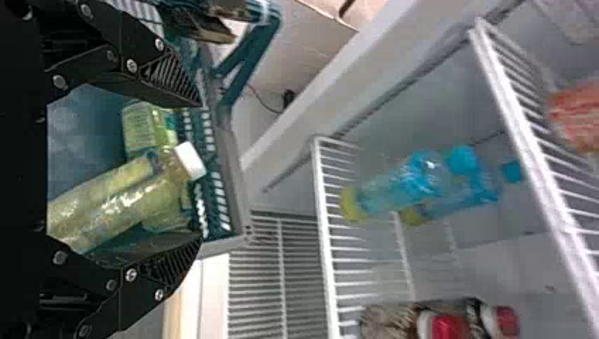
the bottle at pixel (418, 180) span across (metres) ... 0.051
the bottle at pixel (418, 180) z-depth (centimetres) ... 37.6
